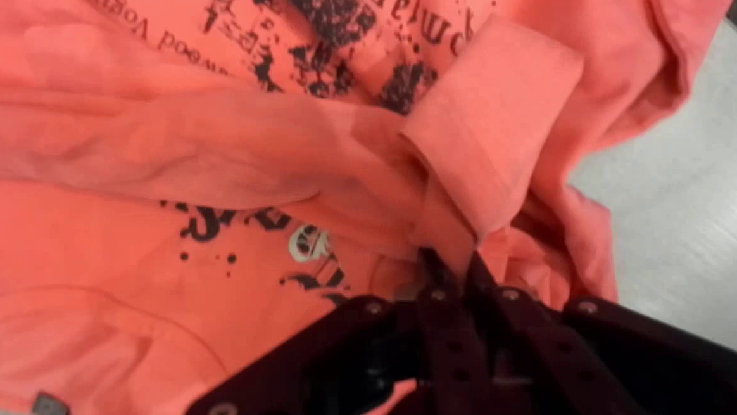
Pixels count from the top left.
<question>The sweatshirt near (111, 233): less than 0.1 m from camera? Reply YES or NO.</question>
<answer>NO</answer>
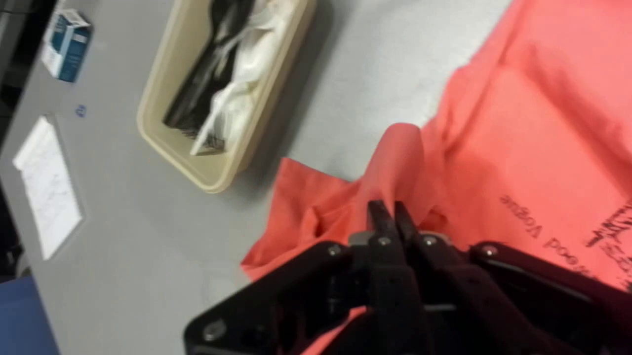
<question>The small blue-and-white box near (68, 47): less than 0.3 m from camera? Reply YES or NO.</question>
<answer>NO</answer>
